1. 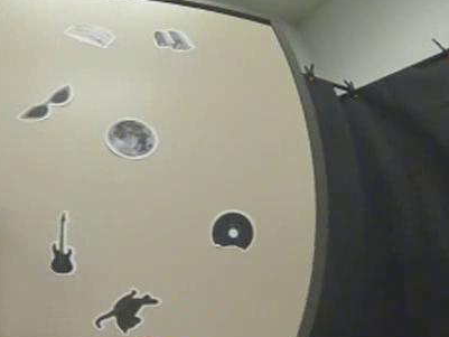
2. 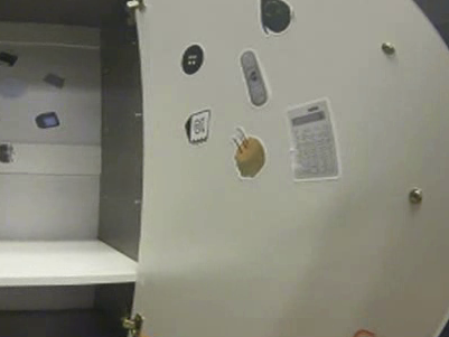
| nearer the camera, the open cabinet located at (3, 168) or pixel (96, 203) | The open cabinet located at (3, 168). |
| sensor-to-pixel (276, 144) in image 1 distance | 379 mm. |
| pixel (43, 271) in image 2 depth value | 435 mm. |
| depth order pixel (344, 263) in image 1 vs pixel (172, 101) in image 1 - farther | Pixel (344, 263) in image 1. |
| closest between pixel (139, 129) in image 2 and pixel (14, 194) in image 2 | Pixel (139, 129) in image 2. |
